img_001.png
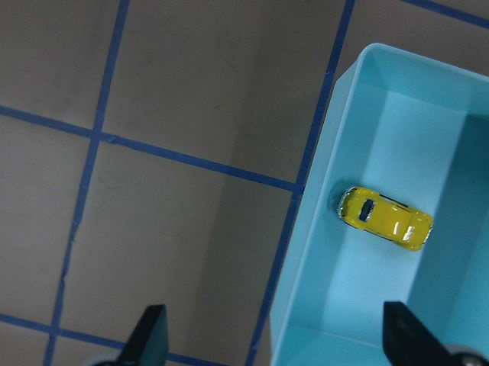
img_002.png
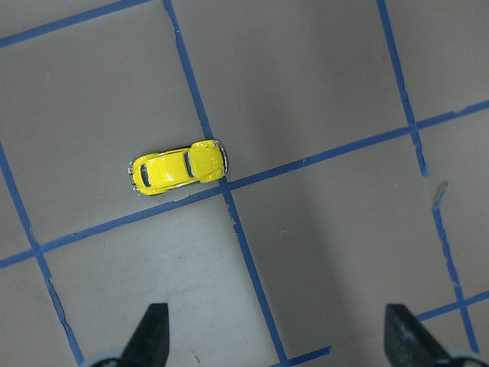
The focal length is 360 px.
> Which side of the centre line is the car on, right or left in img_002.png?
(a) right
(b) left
b
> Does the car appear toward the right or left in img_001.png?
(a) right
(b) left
a
